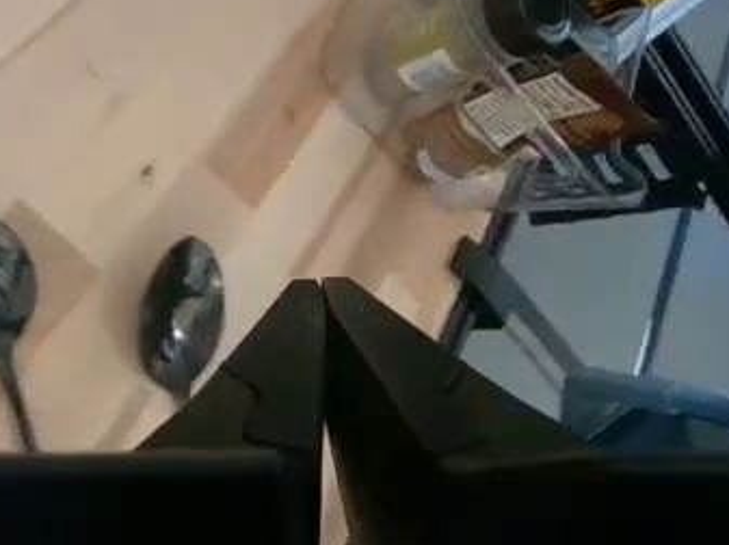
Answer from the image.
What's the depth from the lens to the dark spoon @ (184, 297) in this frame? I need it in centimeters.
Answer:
29.8cm
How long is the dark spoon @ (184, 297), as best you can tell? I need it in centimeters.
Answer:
7.0cm
